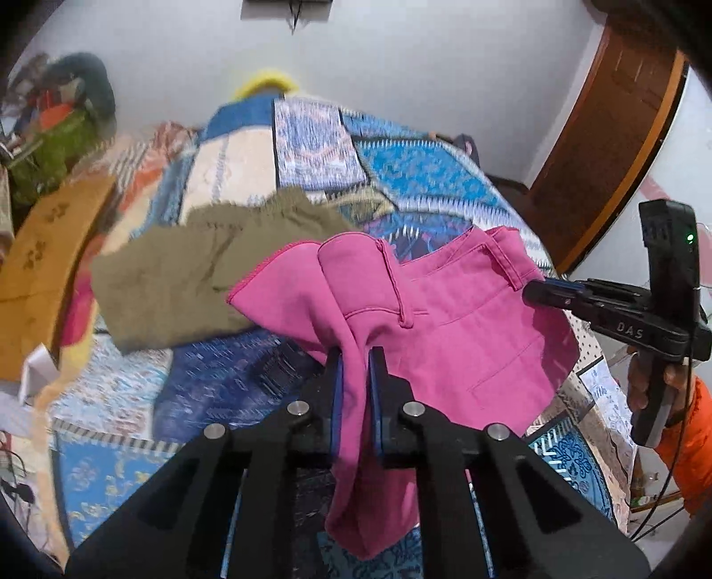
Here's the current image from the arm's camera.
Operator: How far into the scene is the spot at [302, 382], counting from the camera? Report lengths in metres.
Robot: 0.221
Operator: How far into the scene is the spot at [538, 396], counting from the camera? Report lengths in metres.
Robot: 0.170
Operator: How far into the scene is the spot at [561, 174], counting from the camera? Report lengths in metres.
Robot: 1.583
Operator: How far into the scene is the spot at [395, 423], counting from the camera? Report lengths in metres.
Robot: 0.074
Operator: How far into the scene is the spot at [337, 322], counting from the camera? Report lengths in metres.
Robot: 0.122
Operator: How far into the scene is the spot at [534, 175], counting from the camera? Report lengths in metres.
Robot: 1.863
